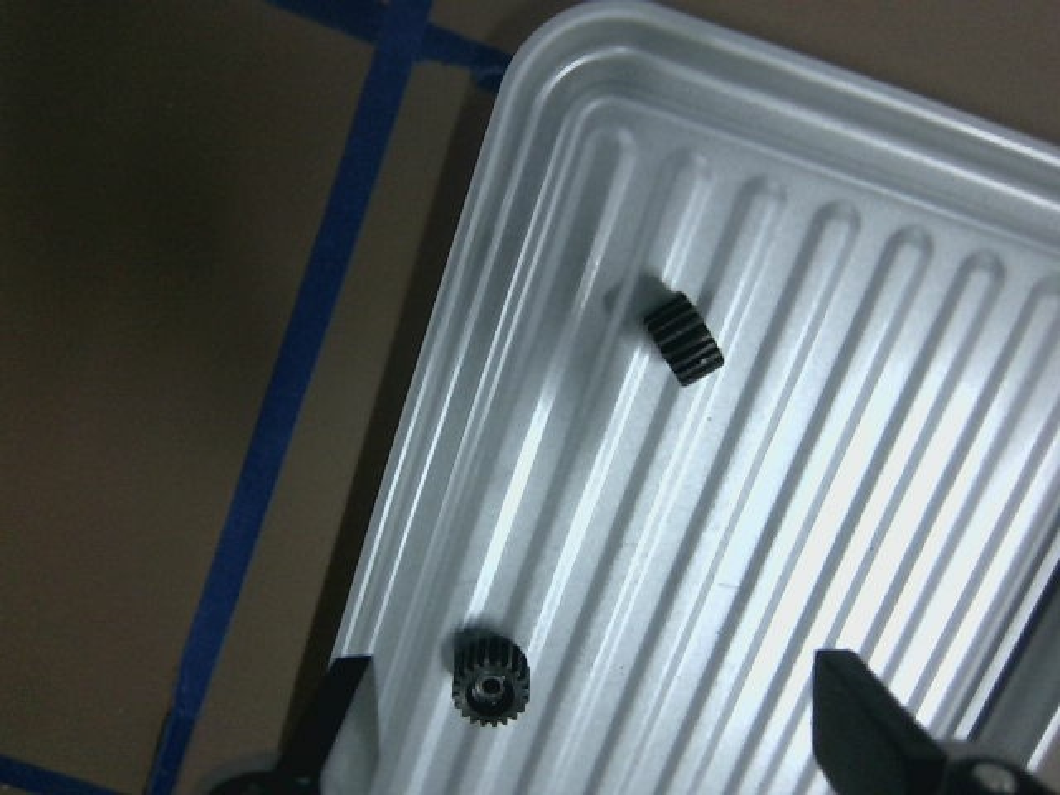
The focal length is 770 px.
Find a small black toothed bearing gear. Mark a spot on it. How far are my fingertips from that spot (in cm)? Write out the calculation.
Where the fingertips would meet: at (590, 674), depth ≈ 16.0 cm
Small black toothed bearing gear: at (491, 674), depth ≈ 21.7 cm
Forward = object depth - fingertip depth = 21.7 - 16.0 = 5.7 cm
Right of the fingertips ≈ -2.4 cm
Down from the fingertips ≈ 2.0 cm
Distance = √(forward² + right² + down²) = √(5.7² + (-2.4)² + 2.0²) = 6.5 cm
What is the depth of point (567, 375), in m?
0.206
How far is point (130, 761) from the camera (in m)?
0.234
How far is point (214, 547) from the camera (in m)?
0.218
